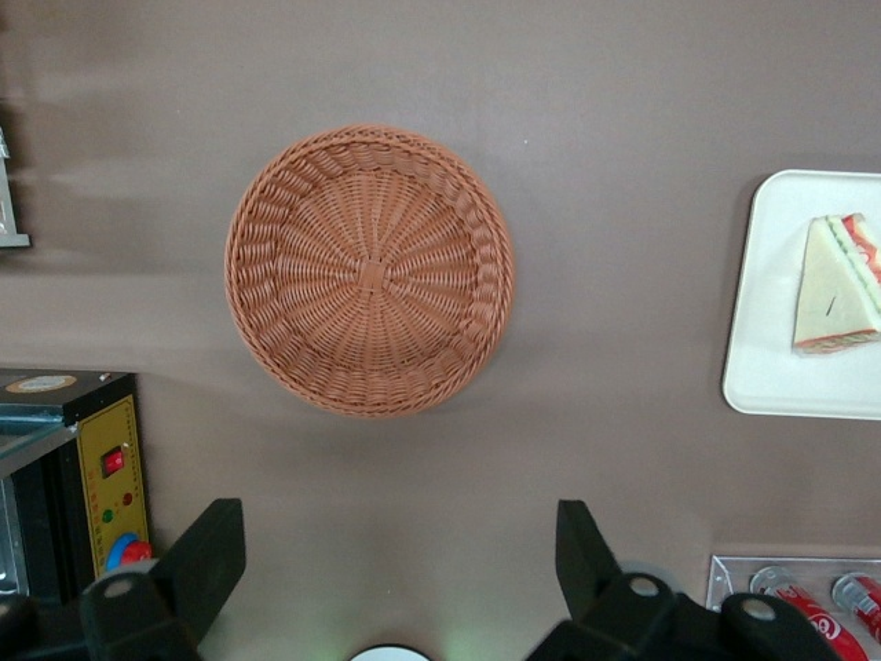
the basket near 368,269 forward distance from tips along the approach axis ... 42.7 cm.
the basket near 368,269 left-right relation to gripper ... Left.
